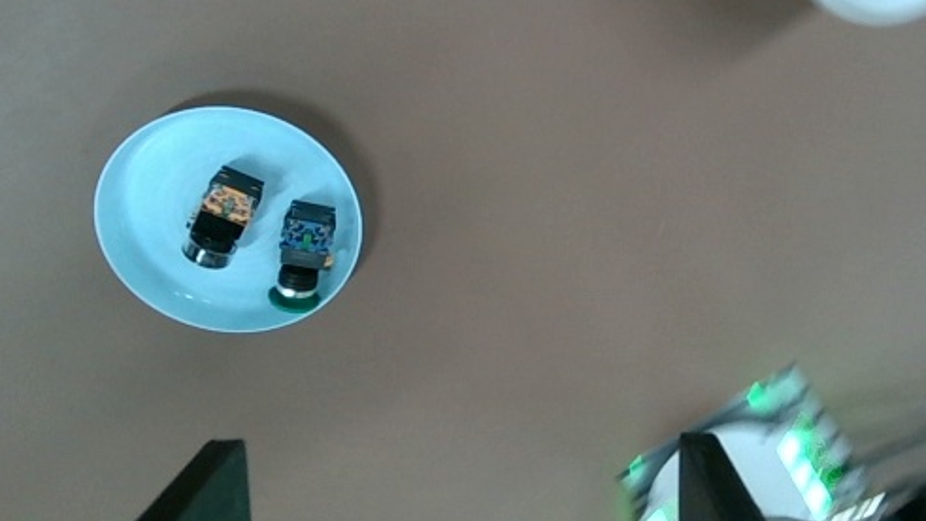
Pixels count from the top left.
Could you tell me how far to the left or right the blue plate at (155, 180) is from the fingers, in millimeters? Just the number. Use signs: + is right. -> -248
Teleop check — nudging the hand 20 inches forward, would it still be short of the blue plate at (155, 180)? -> No
